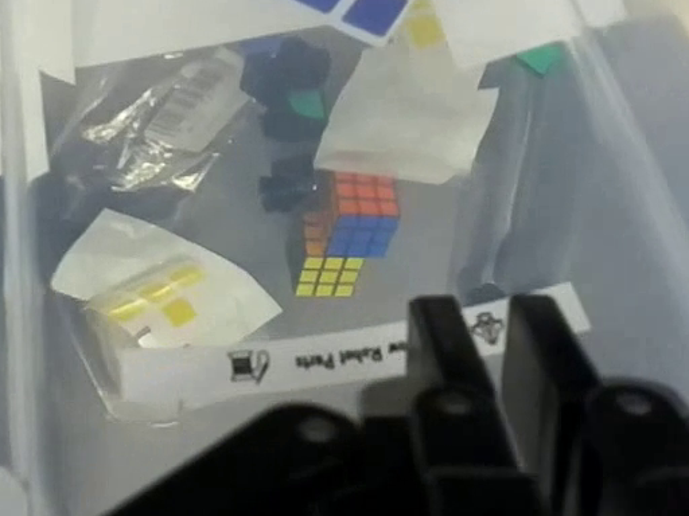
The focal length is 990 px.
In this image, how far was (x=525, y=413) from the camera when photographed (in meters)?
0.156

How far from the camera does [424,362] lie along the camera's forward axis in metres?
0.149

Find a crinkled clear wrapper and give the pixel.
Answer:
(168, 120)

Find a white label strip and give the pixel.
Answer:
[334,355]

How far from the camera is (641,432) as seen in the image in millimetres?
123

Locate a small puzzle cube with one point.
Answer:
[361,219]

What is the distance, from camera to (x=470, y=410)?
126mm
